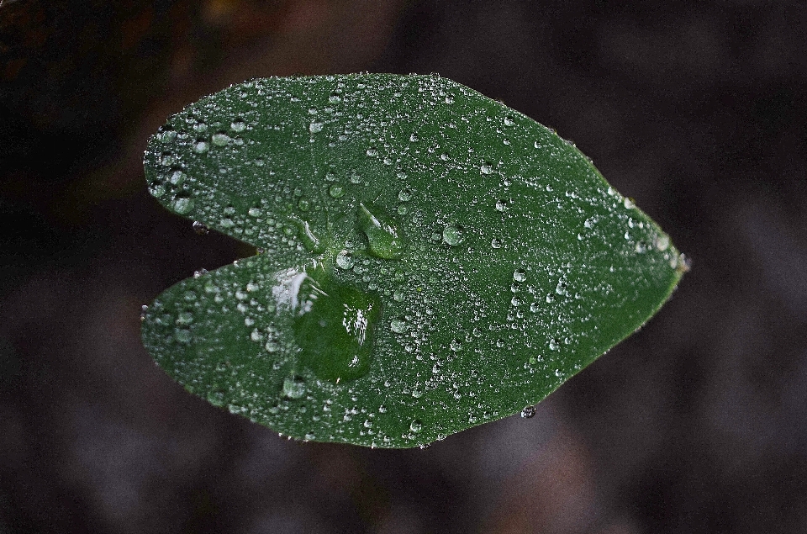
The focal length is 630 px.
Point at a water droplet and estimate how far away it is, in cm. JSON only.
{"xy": [335, 330], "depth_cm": 8.3}
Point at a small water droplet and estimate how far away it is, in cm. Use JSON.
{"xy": [381, 231], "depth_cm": 8.2}
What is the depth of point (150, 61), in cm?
10.8
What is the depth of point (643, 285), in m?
0.09
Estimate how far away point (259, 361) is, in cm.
8.2
